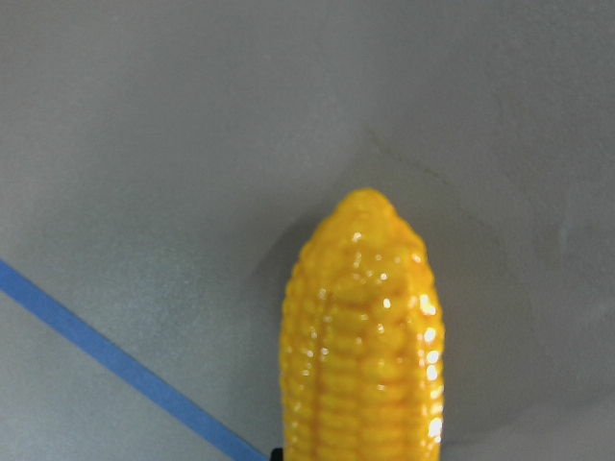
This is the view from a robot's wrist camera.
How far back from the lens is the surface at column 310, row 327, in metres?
~0.106 m
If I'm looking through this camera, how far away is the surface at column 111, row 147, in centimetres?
~12.3 cm
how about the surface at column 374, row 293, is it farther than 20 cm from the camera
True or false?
false
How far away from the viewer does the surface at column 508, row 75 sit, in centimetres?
~10.6 cm
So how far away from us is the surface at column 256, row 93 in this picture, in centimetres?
~11.4 cm
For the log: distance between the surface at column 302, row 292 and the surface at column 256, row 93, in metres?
~0.052 m
